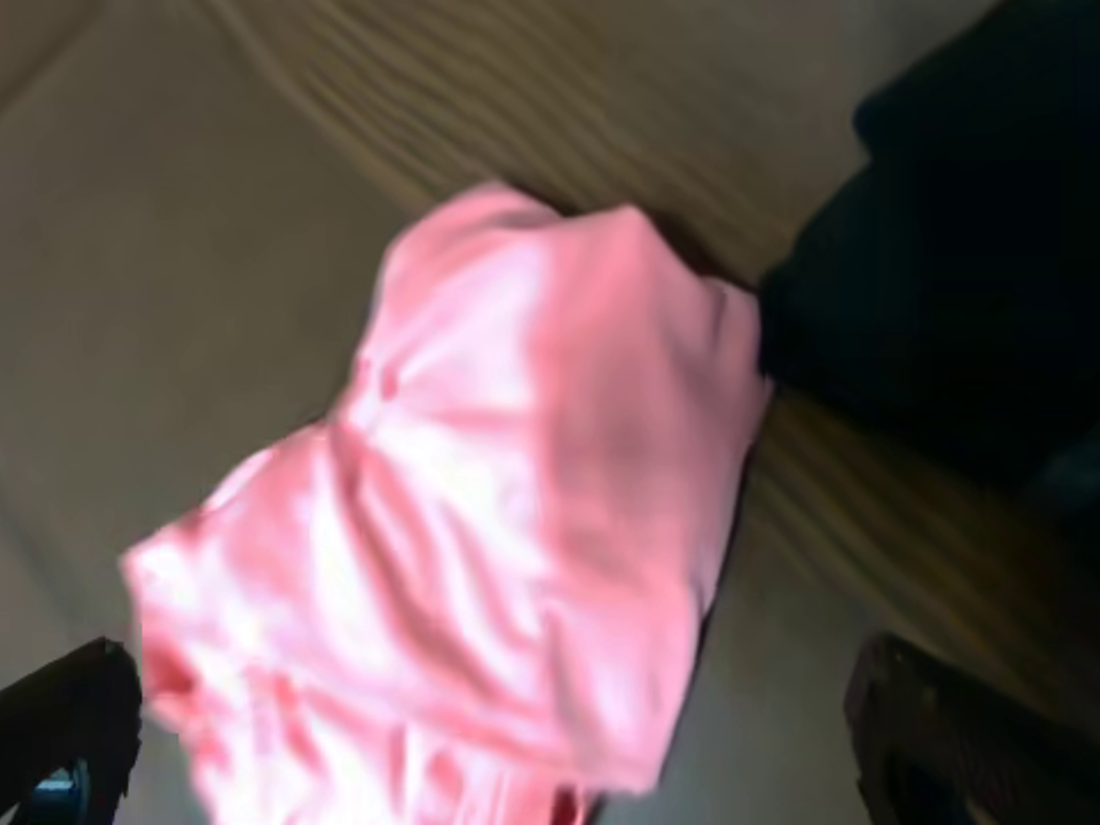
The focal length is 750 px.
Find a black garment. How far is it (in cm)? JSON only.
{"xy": [984, 294], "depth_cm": 20.1}
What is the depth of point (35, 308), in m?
0.303
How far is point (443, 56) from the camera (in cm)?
28.4
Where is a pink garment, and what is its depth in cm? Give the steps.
Position in the image: (422, 599)
Edge pixels: (240, 466), (714, 593)
Span in pixels = sqrt((714 - 240)**2 + (593 - 466)**2) = 491 px
Physical span ~ 14.4 cm
Depth = focal length * physical span / span in pixels = 750 * 14.4 / 491 = 22.0 cm
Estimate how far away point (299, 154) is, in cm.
28.9
